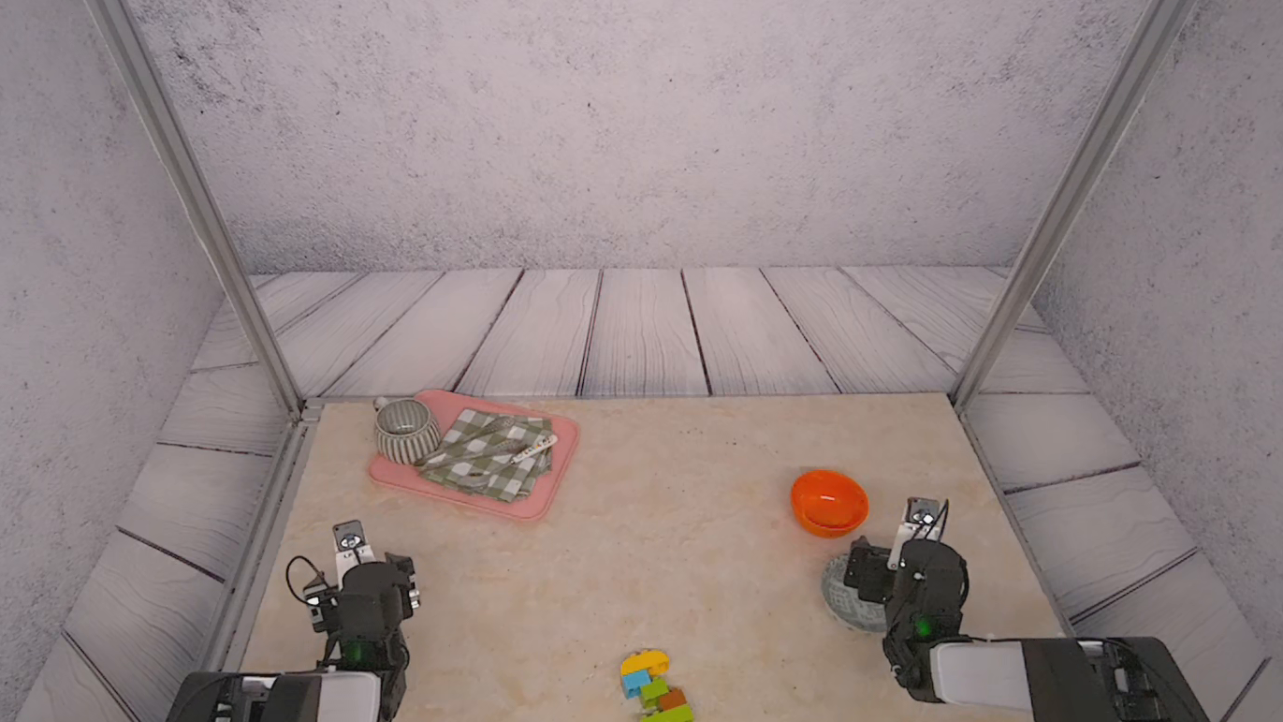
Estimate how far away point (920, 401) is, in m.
1.25
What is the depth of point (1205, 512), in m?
0.79
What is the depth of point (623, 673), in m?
0.89
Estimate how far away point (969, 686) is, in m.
0.64
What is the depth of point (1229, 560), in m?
0.76
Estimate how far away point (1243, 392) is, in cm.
73.5
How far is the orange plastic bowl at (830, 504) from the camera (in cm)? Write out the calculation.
Edge pixels: (830, 469), (830, 538)
Real size ≈ 10.7 cm
Size in the image = 538 - 469 = 69 px
Focal length ≈ 710 px
Distance = focal length * real size / size in the image = 710 * 10.7 / 69 = 110.1 cm
